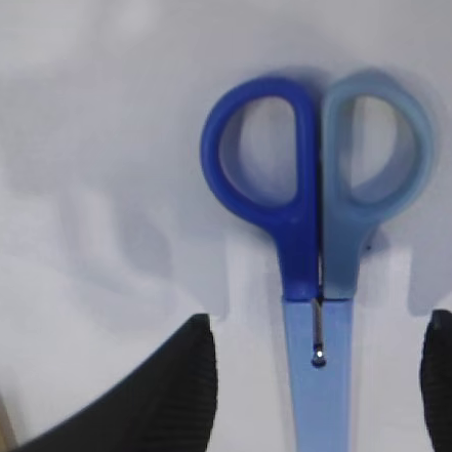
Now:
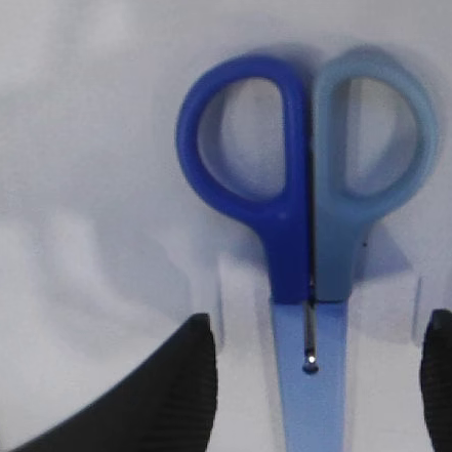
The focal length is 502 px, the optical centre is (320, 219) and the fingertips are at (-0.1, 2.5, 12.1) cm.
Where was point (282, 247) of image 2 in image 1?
[293, 248]
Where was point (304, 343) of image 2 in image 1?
[313, 339]
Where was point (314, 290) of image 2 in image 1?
[322, 289]
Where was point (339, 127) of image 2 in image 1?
[346, 141]
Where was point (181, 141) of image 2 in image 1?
[205, 153]
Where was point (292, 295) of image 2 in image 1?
[302, 294]
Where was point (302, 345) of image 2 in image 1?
[311, 341]
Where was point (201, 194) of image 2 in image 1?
[221, 199]
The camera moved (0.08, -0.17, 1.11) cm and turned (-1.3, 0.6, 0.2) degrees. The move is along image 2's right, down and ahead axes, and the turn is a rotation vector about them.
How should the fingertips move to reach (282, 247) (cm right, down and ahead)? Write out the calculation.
In image 1: (293, 248)
Lens distortion: small
Without the rotation = (293, 248) rotated by (1.3, -0.6, -0.2) degrees = (288, 237)
Disparity in y = 237 - 247 = -10 px
Pixels from centre = 237 - 219 = 18 px
Depth = (focal length * move down - pixels from centre * move ahead) / disparity = (502 * (-0.17) - 18 * 1.11) / (-10) = (-85.34 - 19.98) / (-10) = -105.32 / (-10) = 10.5 cm
Right of the camera = (x - centre x) * depth / focal length = (282 - 320) * 10.5 / 502 = -0.8 cm
Down from the camera = (y - centre y) * depth / focal length = (247 - 219) * 10.5 / 502 = 0.6 cm
From the fingertips = (right, down, depth) - fingertips = (-0.8, 0.6, 10.5) - (-0.1, 2.5, 12.1) = (-0.7, -1.9, -1.6) cm
Between the fingers? no
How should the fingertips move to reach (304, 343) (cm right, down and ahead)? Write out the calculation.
In image 1: (313, 339)
Lens distortion: small
Without the rotation = (313, 339) rotated by (1.3, -0.6, -0.2) degrees = (308, 327)
Disparity in y = 327 - 343 = -16 px
Pixels from centre = 327 - 219 = 108 px
Depth = (focal length * move down - pixels from centre * move ahead) / disparity = (502 * (-0.17) - 108 * 1.11) / (-16) = (-85.34 - 119.88) / (-16) = -205.22 / (-16) = 12.8 cm
Right of the camera = (x - centre x) * depth / focal length = (304 - 320) * 12.8 / 502 = -0.4 cm
Down from the camera = (y - centre y) * depth / focal length = (343 - 219) * 12.8 / 502 = 3.2 cm
From the fingertips = (right, down, depth) - fingertips = (-0.4, 3.2, 12.8) - (-0.1, 2.5, 12.1) = (-0.3, 0.7, 0.7) cm
Between the fingers? yes
